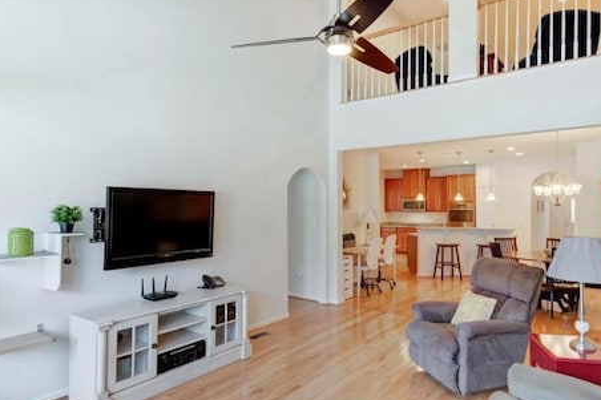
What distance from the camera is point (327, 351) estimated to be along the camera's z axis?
3.98 m

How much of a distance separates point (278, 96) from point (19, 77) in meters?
2.64

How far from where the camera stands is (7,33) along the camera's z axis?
2.99 meters

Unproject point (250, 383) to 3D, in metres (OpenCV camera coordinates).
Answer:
(-0.41, 1.57, 3.37)

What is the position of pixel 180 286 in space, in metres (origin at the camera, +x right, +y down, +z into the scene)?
(-1.19, 0.87, 4.03)

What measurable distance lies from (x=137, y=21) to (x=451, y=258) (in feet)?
21.7

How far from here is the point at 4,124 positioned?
9.72 ft

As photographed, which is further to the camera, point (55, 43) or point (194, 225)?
point (194, 225)

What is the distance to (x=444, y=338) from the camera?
120 inches

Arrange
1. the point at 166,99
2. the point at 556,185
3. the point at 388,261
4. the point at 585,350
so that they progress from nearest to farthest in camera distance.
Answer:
the point at 585,350 < the point at 166,99 < the point at 556,185 < the point at 388,261

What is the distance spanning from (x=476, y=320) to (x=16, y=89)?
3956 mm

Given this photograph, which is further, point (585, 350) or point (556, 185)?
point (556, 185)

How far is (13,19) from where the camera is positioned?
301 cm

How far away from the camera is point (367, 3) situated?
2564mm

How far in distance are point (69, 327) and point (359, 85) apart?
4.61 m

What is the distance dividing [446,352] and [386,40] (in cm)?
521

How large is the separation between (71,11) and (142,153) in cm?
122

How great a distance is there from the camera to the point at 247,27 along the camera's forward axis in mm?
4564

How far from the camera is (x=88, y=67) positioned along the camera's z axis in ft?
11.0

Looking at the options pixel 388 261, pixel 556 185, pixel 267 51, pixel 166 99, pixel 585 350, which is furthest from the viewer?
pixel 388 261

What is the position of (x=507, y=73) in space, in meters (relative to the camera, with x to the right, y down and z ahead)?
(2.26, -1.38, 4.06)

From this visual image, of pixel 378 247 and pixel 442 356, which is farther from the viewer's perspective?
pixel 378 247

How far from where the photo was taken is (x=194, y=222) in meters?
3.95
